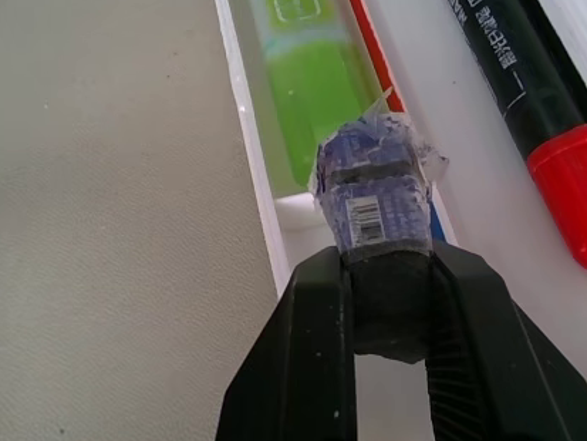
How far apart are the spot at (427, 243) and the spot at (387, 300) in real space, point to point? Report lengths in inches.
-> 0.4 inches
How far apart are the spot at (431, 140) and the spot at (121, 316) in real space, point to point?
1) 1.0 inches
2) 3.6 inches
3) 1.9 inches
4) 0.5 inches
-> 2
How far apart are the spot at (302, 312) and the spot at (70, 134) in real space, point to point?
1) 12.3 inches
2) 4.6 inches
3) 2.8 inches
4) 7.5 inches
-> 2
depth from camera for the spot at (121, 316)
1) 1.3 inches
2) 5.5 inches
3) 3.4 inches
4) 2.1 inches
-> 2
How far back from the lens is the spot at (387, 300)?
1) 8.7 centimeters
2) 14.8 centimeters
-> 1
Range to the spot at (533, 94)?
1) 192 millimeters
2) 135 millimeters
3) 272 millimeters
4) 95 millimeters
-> 2
